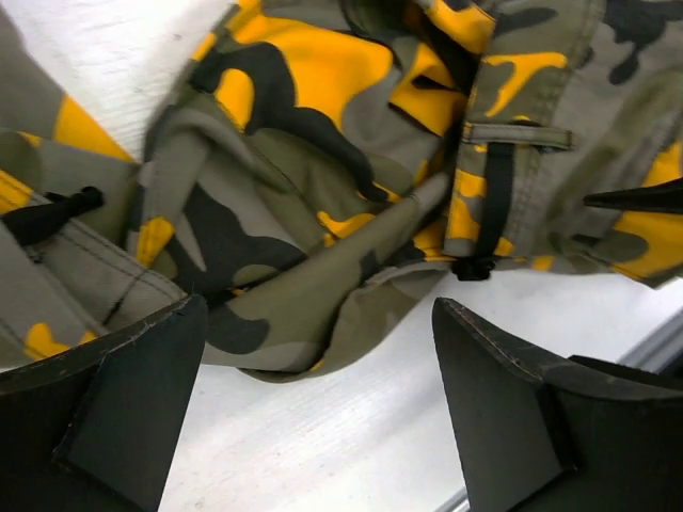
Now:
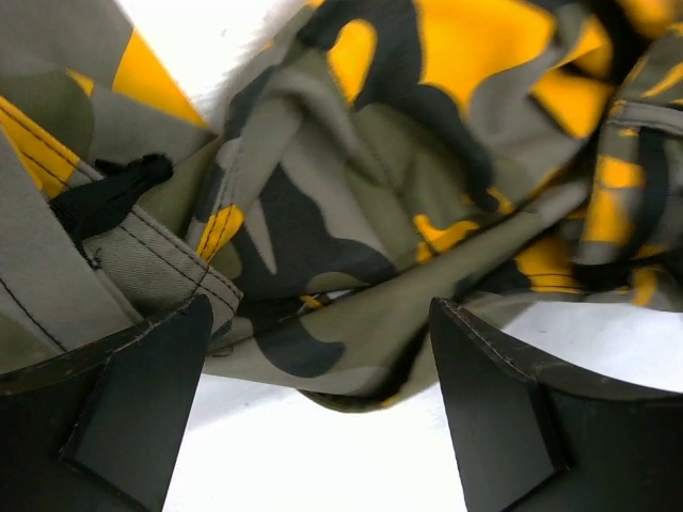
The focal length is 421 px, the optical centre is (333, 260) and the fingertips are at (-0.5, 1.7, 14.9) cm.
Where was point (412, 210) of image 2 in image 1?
[315, 209]
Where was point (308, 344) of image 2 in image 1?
[237, 323]
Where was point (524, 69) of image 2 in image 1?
[377, 88]
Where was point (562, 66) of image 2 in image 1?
[412, 82]
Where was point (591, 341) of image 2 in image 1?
[500, 296]
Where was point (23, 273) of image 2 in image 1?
out of view
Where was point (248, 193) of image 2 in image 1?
[173, 208]
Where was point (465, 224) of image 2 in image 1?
[365, 216]
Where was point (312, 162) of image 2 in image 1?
[224, 180]
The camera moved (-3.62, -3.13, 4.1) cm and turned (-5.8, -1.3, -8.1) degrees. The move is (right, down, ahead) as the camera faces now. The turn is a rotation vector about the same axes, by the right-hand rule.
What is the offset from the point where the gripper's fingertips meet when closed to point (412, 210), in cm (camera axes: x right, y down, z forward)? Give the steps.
In image 1: (315, 209)
Lens distortion: small
Without the rotation = (315, 209) rotated by (5.8, 1.3, 8.1) degrees = (335, 164)
Shift in x = 335 - 412 = -77 px
Pixels from centre = 335 - 333 = 2 px
Depth = (focal length * move right - pixels from centre * move ahead) / shift = (421 * (-3.62) - 2 * 4.1) / (-77) = (-1524.02 - 8.2) / (-77) = -1532.22 / (-77) = 19.9 cm
Right of the camera = (x - centre x) * depth / focal length = (412 - 333) * 19.9 / 421 = 3.7 cm
Down from the camera = (y - centre y) * depth / focal length = (210 - 260) * 19.9 / 421 = -2.4 cm
From the fingertips = (right, down, depth) - fingertips = (3.7, -2.4, 19.9) - (-0.5, 1.7, 14.9) = (4.2, -4.1, 5.0) cm
Between the fingers? no
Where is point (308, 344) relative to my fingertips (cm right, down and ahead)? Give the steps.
In image 1: (237, 323)
Lens distortion: small
Without the rotation = (237, 323) rotated by (5.8, 1.3, 8.1) degrees = (243, 267)
Shift in y = 267 - 344 = -77 px
Pixels from centre = 267 - 260 = 7 px
Depth = (focal length * move down - pixels from centre * move ahead) / shift = (421 * (-3.13) - 7 * 4.1) / (-77) = (-1317.73 - 28.7) / (-77) = -1346.43 / (-77) = 17.5 cm
Right of the camera = (x - centre x) * depth / focal length = (308 - 333) * 17.5 / 421 = -1.0 cm
Down from the camera = (y - centre y) * depth / focal length = (344 - 260) * 17.5 / 421 = 3.5 cm
From the fingertips = (right, down, depth) - fingertips = (-1.0, 3.5, 17.5) - (-0.5, 1.7, 14.9) = (-0.5, 1.8, 2.6) cm
Between the fingers? no
